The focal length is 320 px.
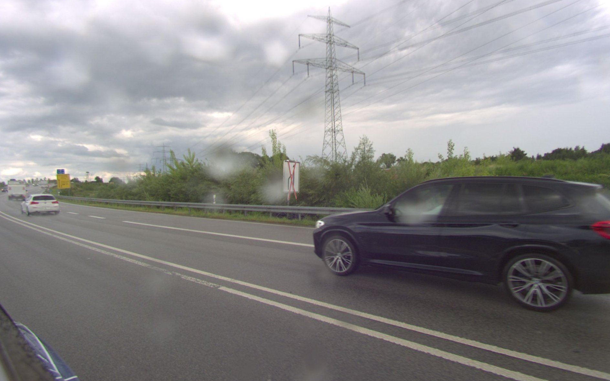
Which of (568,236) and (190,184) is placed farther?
(190,184)

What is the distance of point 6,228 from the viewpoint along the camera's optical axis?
1418cm

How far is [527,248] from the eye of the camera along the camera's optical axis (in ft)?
13.1

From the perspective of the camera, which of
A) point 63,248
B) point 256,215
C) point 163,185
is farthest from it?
point 163,185

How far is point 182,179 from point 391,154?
65.8 ft

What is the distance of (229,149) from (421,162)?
1982cm

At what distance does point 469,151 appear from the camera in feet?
48.4

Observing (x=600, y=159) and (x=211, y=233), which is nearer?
(x=211, y=233)

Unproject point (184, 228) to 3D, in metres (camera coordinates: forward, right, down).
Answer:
(13.68, -5.12, 1.59)

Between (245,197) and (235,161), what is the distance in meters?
5.19

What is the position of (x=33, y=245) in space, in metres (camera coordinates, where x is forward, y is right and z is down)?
(9.47, -8.06, 1.59)

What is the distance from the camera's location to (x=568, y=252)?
3712 mm

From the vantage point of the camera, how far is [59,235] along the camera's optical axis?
39.0 feet

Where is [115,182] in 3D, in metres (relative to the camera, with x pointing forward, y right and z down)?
(48.58, -28.79, -1.10)

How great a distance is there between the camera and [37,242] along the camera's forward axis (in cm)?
1003

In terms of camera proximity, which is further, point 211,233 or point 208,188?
point 208,188

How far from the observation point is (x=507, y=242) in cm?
409

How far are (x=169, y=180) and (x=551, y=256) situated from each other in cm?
2927

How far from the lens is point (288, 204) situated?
1844 cm

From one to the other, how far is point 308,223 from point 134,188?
1293 inches

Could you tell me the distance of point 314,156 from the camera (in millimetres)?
20289

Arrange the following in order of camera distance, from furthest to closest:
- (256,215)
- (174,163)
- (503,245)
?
(174,163) → (256,215) → (503,245)

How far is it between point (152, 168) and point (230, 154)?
60.7ft
